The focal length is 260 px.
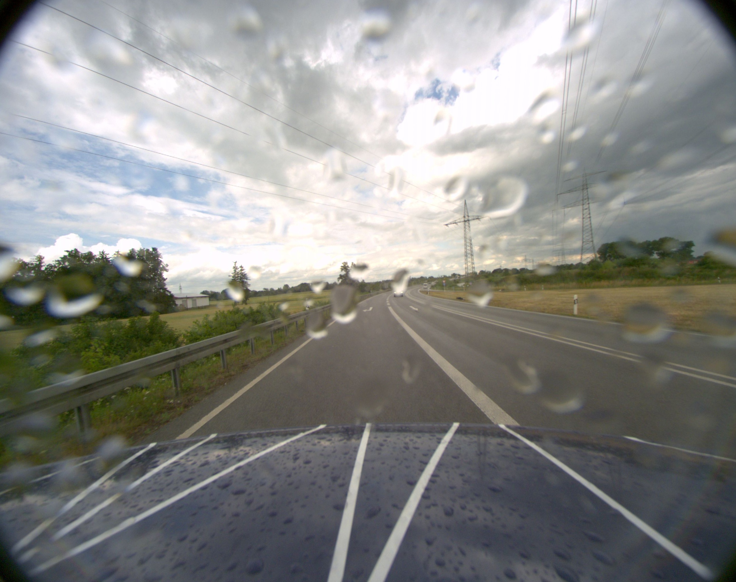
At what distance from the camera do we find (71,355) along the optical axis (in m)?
5.72

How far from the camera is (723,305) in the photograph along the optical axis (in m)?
14.3

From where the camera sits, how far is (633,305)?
16.7 meters

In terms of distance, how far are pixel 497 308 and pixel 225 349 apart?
62.6ft

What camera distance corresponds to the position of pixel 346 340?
8.85m

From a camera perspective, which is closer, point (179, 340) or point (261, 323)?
point (179, 340)

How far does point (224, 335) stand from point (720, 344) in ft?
47.5

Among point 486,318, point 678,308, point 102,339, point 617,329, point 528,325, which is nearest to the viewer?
point 102,339

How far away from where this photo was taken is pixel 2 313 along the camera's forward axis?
78.1m

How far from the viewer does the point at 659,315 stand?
12.1 metres

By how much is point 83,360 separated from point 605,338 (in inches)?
542

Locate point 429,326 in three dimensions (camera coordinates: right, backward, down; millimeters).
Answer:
(2610, -11247, 1427)

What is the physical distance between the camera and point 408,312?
18271mm

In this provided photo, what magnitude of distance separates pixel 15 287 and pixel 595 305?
139 metres

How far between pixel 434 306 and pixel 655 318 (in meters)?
13.9

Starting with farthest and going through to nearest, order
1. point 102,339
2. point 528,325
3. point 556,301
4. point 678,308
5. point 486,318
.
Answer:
point 556,301 > point 678,308 > point 486,318 > point 528,325 > point 102,339

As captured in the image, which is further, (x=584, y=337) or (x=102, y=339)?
(x=584, y=337)

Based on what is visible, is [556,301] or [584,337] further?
[556,301]

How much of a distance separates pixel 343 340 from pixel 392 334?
6.39ft

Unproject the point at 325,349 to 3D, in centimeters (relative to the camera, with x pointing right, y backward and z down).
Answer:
(-129, -756, 162)

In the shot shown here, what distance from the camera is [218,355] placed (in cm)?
519

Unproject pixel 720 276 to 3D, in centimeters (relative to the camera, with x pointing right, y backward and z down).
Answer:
(6433, -4732, -327)

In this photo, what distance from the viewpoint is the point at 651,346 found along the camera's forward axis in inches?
262
